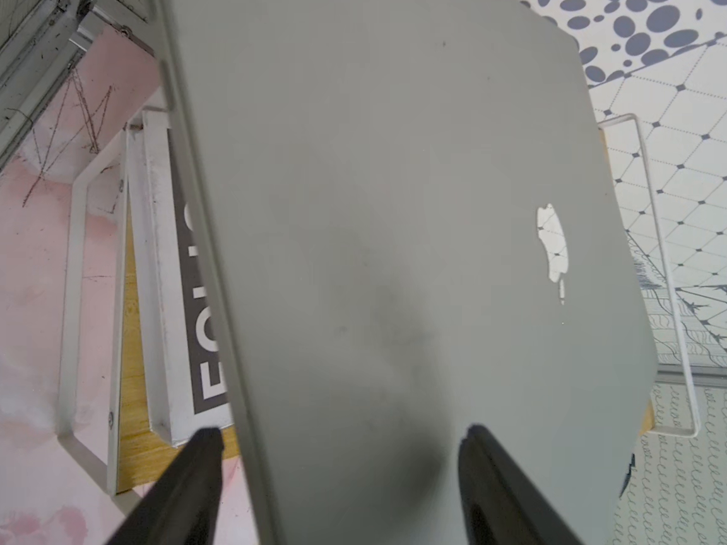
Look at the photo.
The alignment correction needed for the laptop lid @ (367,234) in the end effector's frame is 1 cm right and 4 cm up.
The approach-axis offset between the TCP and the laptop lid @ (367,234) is 2 cm.
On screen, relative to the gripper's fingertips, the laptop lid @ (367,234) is higher.
